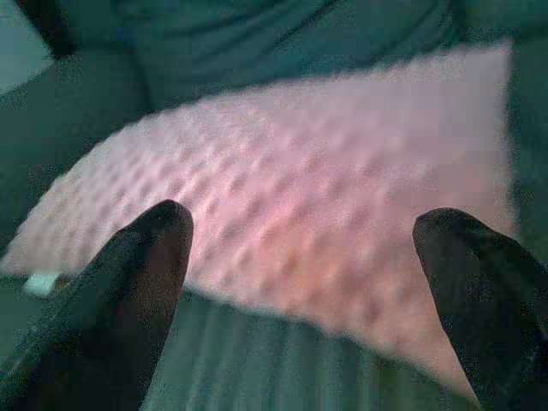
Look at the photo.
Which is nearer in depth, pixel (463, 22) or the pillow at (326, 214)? pillow at (326, 214)
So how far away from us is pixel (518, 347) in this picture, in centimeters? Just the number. 6.2
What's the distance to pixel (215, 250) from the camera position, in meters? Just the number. 0.203
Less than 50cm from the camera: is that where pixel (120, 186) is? Yes
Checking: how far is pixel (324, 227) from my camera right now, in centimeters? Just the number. 16.3
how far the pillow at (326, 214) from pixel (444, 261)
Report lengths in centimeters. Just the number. 7.9
